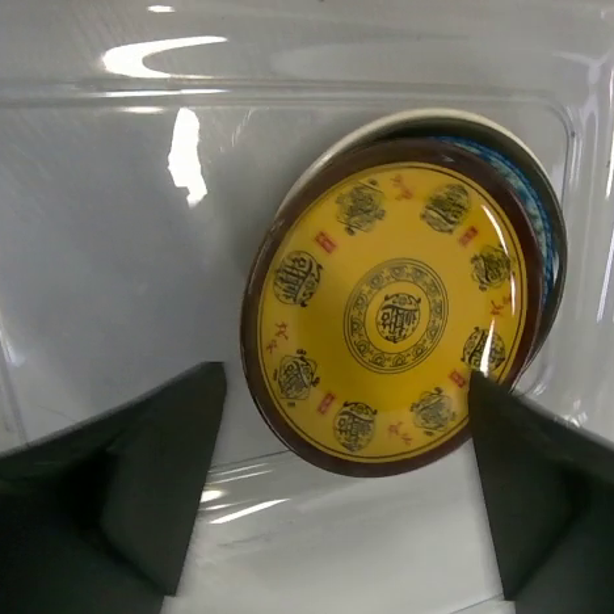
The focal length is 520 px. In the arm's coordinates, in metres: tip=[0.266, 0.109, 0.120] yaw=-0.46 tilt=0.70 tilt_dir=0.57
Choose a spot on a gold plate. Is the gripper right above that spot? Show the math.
Gold plate: at (394, 285)
Going straight down, the gripper lands at: (286, 318)
Offset right in the picture: about 0.048 m
Offset up in the picture: about 0.009 m
Picture right, in the arm's axes = (cos(yaw), sin(yaw)) = (cos(-0.46), sin(-0.46)) = (0.896, -0.444)
Picture up, in the arm's axes = (-sin(yaw), cos(yaw)) = (0.444, 0.896)
Move = offset right * picture right + offset up * picture up = 0.048 * (0.896, -0.444) + 0.009 * (0.444, 0.896) = (0.047, -0.013) m
Target = tip + move = (0.266, 0.109) + (0.047, -0.013) = (0.313, 0.096) m
Distance to move = sqrt(0.047^2 + (-0.013)^2) = 0.049 m
Lined up (within 0.02 m)? 0.049 >= 0.02, so no
